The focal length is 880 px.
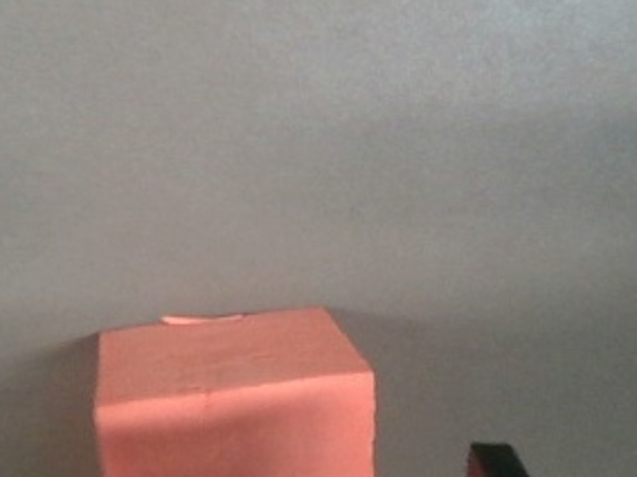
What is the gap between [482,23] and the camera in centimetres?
24.4

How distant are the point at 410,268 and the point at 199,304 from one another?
0.060m

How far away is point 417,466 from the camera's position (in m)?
0.261

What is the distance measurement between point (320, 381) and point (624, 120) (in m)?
0.129

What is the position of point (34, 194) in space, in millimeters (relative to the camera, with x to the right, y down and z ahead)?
(-75, -12, 226)

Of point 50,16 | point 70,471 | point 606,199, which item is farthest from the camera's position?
point 606,199

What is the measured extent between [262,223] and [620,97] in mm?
111

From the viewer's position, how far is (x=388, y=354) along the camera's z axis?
0.253 metres

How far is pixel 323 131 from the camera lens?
0.785 feet

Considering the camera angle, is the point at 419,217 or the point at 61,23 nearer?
the point at 61,23

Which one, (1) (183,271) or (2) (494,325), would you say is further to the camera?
(2) (494,325)

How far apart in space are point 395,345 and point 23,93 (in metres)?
0.124

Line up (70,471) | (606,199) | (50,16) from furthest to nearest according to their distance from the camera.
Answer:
(606,199) → (70,471) → (50,16)

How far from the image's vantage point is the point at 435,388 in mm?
258

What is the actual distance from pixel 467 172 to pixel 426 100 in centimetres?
2.4

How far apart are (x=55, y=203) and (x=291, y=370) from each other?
0.264 ft

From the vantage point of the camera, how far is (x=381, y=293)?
250mm

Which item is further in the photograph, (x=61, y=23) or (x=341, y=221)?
(x=341, y=221)

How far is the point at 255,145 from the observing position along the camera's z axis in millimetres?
236

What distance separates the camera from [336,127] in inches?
9.44

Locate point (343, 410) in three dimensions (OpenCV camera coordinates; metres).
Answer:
(0.005, 0.037, 0.191)

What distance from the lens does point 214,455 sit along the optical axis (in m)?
0.187

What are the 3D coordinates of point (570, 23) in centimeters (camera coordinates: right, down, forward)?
(7.2, -6.2, 24.9)
